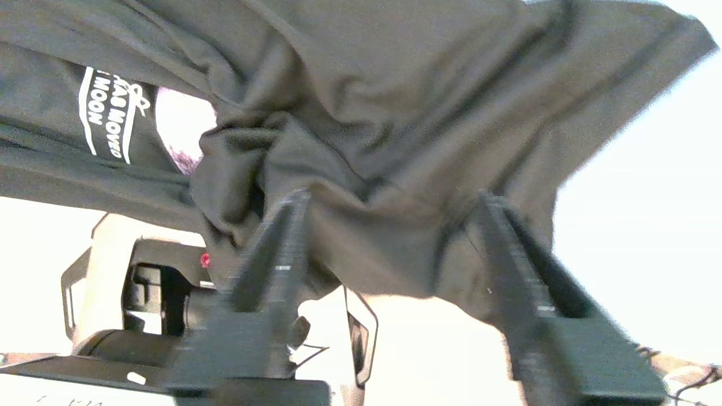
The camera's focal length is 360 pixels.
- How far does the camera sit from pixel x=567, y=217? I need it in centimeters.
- The depth is 22.8cm.
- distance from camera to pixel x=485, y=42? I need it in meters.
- About 0.187m.
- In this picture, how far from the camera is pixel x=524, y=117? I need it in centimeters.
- The depth is 19.3cm.
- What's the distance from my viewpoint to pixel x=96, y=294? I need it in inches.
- It's 26.8in away.
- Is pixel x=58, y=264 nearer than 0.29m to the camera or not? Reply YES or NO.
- NO.
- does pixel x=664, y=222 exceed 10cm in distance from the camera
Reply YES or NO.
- YES.
